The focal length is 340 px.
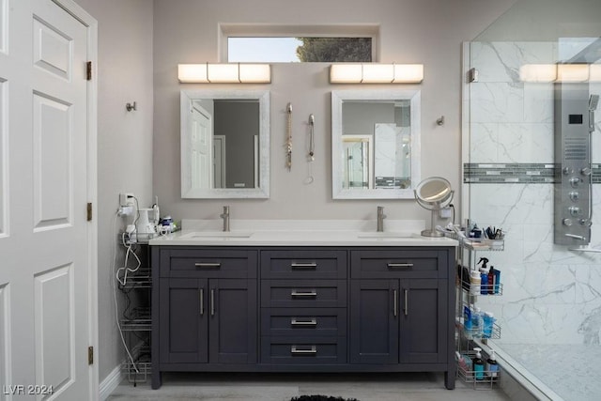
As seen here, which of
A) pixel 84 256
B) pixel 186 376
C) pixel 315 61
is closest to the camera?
pixel 84 256

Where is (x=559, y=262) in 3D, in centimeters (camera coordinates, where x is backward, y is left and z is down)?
(-212, -162, 39)

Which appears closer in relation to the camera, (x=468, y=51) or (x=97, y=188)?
(x=97, y=188)

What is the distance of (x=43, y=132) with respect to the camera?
1.48m

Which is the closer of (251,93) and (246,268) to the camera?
(246,268)

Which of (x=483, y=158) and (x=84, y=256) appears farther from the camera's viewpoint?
(x=483, y=158)

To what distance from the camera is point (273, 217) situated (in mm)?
2576

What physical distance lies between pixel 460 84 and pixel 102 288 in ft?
9.17

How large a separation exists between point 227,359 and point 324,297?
0.69 metres

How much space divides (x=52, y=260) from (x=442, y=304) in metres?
2.08

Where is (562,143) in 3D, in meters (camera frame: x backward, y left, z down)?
(-2.11, -1.64, -0.36)

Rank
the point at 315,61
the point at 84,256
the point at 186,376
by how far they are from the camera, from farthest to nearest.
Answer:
the point at 315,61 → the point at 186,376 → the point at 84,256

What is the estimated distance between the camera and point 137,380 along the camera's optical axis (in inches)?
83.7

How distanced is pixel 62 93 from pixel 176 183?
107cm

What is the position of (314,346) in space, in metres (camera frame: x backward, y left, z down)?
(-2.03, -0.08, 0.88)

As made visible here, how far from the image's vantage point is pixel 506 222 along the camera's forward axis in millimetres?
2328

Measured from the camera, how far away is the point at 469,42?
2.54m

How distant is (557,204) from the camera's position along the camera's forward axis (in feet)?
6.97

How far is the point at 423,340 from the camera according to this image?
2031mm

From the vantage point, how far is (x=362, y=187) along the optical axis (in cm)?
256

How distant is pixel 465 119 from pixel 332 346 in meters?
1.89

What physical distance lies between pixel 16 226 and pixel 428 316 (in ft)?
6.91

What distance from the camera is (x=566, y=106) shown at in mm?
2074
